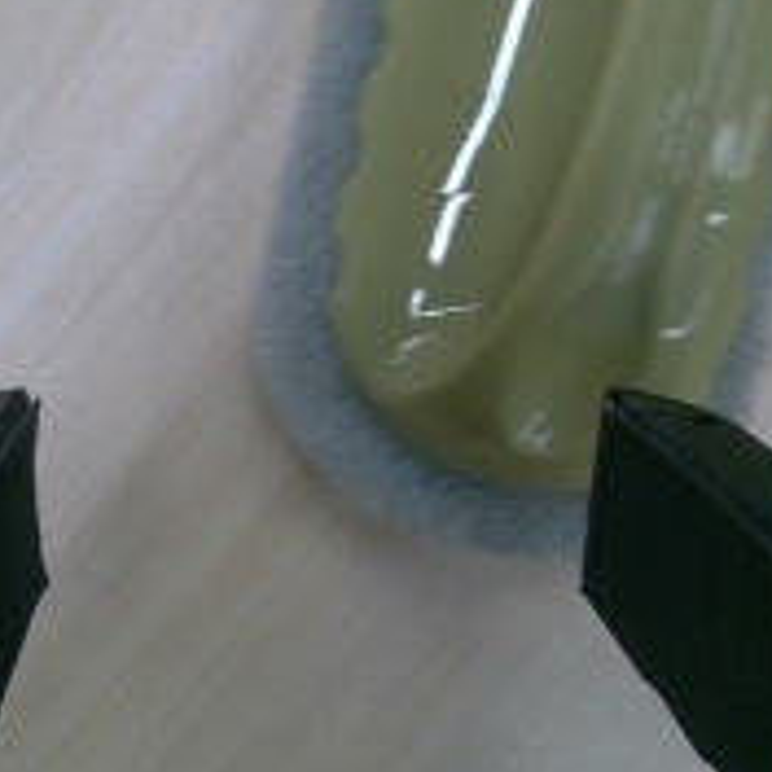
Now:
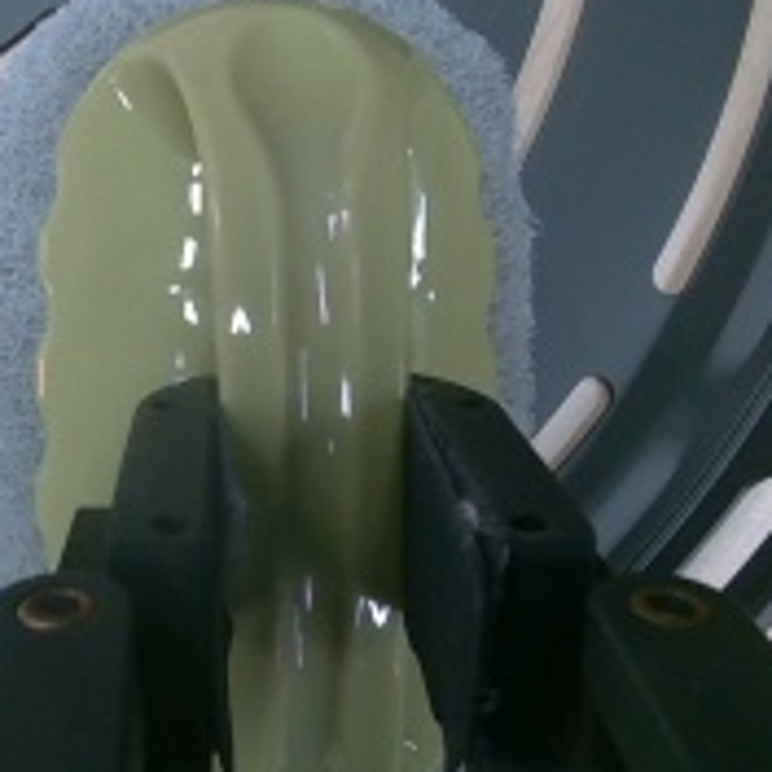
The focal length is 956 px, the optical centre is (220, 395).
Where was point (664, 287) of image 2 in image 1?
out of view
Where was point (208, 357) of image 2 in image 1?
out of view
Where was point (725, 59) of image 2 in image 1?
out of view
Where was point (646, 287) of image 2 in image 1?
out of view
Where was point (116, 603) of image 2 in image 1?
on the gripper
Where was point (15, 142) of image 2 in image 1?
out of view
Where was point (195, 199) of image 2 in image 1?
out of view
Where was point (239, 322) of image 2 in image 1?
out of view
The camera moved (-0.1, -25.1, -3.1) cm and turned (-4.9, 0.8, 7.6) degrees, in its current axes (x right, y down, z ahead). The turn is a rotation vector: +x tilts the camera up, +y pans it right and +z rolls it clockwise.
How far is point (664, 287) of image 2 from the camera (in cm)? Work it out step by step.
Same point in image 1: out of view, so can't triangulate
Depth by eye ≈ 18.4 cm
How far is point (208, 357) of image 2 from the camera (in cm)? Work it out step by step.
Same point in image 1: out of view, so can't triangulate
Depth by eye ≈ 10.9 cm
